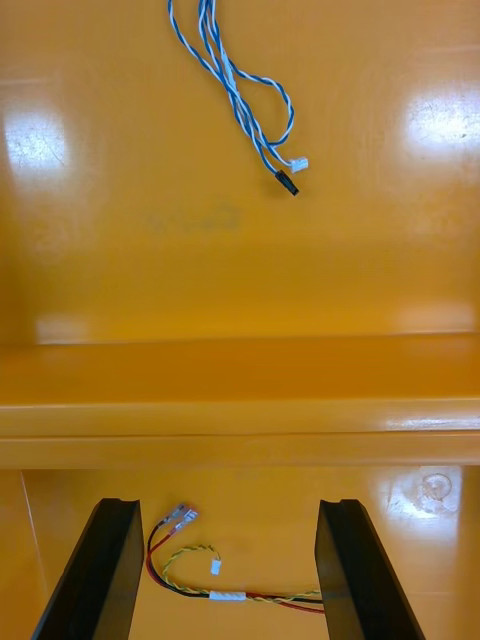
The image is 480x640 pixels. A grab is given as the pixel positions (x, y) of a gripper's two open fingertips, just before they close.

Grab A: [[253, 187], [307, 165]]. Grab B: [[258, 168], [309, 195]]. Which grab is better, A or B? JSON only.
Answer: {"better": "A", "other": "slips"}

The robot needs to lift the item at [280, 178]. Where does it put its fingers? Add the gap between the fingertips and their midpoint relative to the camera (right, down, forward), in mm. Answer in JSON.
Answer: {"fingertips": [[254, 194], [307, 149]], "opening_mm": 33, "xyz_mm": [24, -71, 191]}

